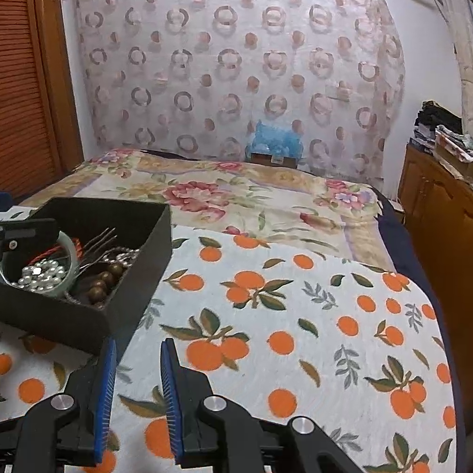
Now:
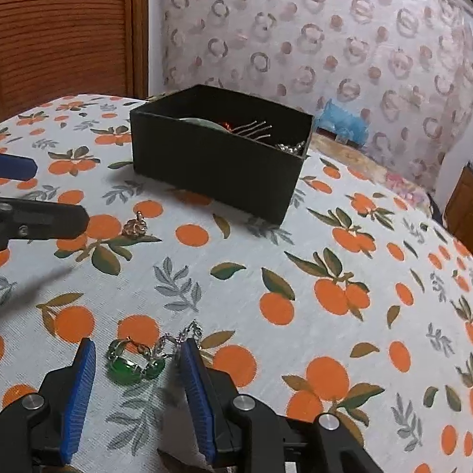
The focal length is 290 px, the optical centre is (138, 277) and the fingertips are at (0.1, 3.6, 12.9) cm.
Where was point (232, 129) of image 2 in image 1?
[82, 246]
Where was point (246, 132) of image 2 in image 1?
[96, 247]
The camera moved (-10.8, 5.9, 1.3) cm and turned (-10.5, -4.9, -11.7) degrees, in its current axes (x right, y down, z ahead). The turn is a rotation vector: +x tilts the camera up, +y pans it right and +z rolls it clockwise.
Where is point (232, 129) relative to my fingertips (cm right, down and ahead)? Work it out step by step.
In image 1: (82, 246)
Lens distortion: too large to triangulate
Depth by eye ≈ 26.1 cm
Right of the camera ≈ 9.8 cm
Down from the camera ≈ -15.4 cm
Offset = (right, down, depth) - fingertips = (9.8, -15.4, 26.1) - (0.1, 3.6, 12.9) = (9.7, -19.0, 13.2) cm
If I closed now, would that point be between the fingertips? no
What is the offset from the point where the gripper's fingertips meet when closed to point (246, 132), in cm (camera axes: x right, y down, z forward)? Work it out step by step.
In image 1: (96, 247)
Lens distortion: too large to triangulate
Depth by eye ≈ 24.8 cm
Right of the camera ≈ 10.8 cm
Down from the camera ≈ -14.4 cm
Offset = (right, down, depth) - fingertips = (10.8, -14.4, 24.8) - (0.1, 3.6, 12.9) = (10.7, -18.0, 11.9) cm
If I closed now, would that point be between the fingertips? no
